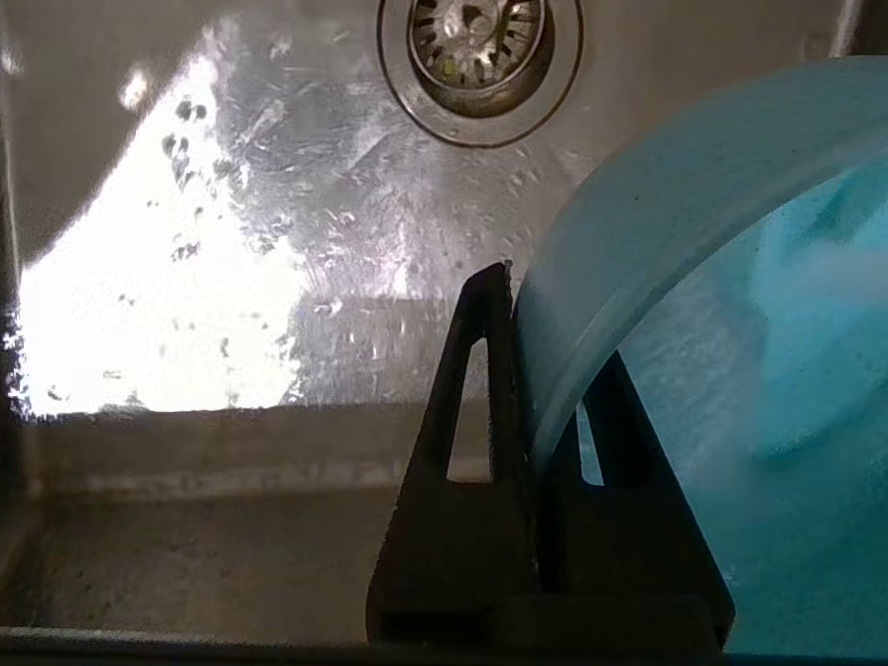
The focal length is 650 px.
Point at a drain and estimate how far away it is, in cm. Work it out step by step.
Pixel: (480, 62)
Endpoints: (379, 48), (579, 48)
Span in pixels = 579 - 379 = 200 px
Physical span ≈ 11.1 cm
Depth = focal length * physical span / span in pixels = 650 * 11.1 / 200 = 36.1 cm
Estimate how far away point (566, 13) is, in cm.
34.7
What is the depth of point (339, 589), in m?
0.318
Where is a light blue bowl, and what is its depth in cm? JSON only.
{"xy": [873, 426], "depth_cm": 16.2}
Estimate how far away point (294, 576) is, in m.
0.324
